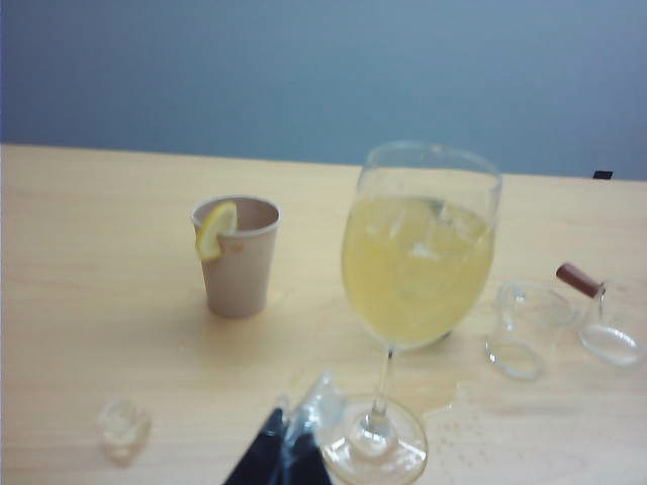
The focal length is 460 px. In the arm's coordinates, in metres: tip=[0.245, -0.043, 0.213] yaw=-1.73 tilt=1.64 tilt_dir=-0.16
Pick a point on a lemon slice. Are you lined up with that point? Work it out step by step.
Lemon slice: at (214, 228)
Going straight down, the gripper lands: below the image
Offset right in the image: about -0.078 m
Offset up in the image: about 0.250 m
Image right, in the arm's axes = (cos(yaw), sin(yaw)) = (cos(-1.73), sin(-1.73)) = (-0.159, -0.987)
Image up, in the arm's axes = (-sin(yaw), cos(yaw)) = (0.987, -0.159)
Move = offset right * image right + offset up * image up = -0.078 * (-0.159, -0.987) + 0.250 * (0.987, -0.159) = (0.259, 0.037) m
Target = tip + move = (0.245, -0.043) + (0.259, 0.037) = (0.504, -0.006) m
Length of the move = sqrt(0.259^2 + 0.037^2) = 0.262 m
Lined up (within 0.02 m)? 0.262 >= 0.02, so no
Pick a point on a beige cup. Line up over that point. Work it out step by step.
Beige cup: at (240, 258)
Going straight down, the gripper lands: below the image
Offset right in the image: about -0.062 m
Offset up in the image: about 0.262 m
Image right, in the arm's axes = (cos(yaw), sin(yaw)) = (cos(-1.73), sin(-1.73)) = (-0.159, -0.987)
Image up, in the arm's axes = (-sin(yaw), cos(yaw)) = (0.987, -0.159)
Move = offset right * image right + offset up * image up = -0.062 * (-0.159, -0.987) + 0.262 * (0.987, -0.159) = (0.268, 0.020) m
Target = tip + move = (0.245, -0.043) + (0.268, 0.020) = (0.513, -0.023) m
Length of the move = sqrt(0.268^2 + 0.020^2) = 0.269 m
Lined up before the move (within 0.02 m)? 0.269 >= 0.02, so no
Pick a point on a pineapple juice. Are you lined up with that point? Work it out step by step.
Pineapple juice: at (408, 274)
Going straight down, the gripper lands: below the image
Offset right in the image: about 0.045 m
Offset up in the image: about 0.117 m
Image right, in the arm's axes = (cos(yaw), sin(yaw)) = (cos(-1.73), sin(-1.73)) = (-0.159, -0.987)
Image up, in the arm's axes = (-sin(yaw), cos(yaw)) = (0.987, -0.159)
Move = offset right * image right + offset up * image up = 0.045 * (-0.159, -0.987) + 0.117 * (0.987, -0.159) = (0.108, -0.063) m
Target = tip + move = (0.245, -0.043) + (0.108, -0.063) = (0.353, -0.106) m
Length of the move = sqrt(0.108^2 + (-0.063)^2) = 0.125 m
Lined up (within 0.02 m)? 0.125 >= 0.02, so no
